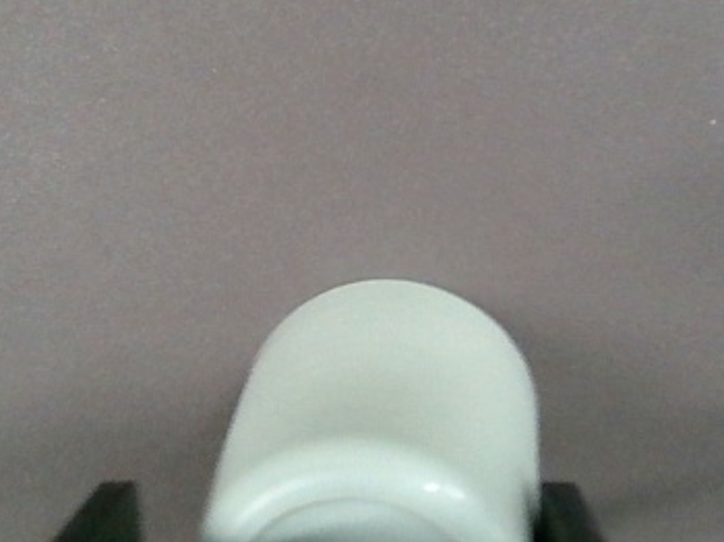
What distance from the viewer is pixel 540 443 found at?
0.692 ft

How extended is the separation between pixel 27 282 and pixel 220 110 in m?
0.069

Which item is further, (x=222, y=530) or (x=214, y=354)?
(x=214, y=354)

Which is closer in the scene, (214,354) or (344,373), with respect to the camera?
(344,373)

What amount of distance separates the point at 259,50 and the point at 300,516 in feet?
0.375

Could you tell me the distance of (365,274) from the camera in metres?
0.205

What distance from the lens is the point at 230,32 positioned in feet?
0.642

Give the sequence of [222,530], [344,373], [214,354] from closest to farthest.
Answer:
[222,530], [344,373], [214,354]

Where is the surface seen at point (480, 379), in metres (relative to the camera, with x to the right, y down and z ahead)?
(0.025, 0.023, 0.170)

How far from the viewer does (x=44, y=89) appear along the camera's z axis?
20.1cm

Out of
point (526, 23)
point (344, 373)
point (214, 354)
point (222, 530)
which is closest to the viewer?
point (222, 530)

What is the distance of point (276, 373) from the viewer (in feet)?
0.582

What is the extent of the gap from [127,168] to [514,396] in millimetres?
111

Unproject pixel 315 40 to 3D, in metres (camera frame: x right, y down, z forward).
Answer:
(-0.011, -0.057, 0.195)

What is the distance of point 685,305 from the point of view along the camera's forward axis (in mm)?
202

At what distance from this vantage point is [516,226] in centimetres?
20.1

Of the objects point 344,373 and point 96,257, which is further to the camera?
point 96,257

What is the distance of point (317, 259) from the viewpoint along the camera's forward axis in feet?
0.673

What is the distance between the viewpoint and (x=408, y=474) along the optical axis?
136 mm

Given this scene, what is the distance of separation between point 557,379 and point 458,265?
4.0 cm

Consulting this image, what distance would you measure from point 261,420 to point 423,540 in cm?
4.1

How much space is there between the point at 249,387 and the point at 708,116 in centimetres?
12.8

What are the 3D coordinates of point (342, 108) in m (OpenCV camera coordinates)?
(-0.005, -0.040, 0.198)
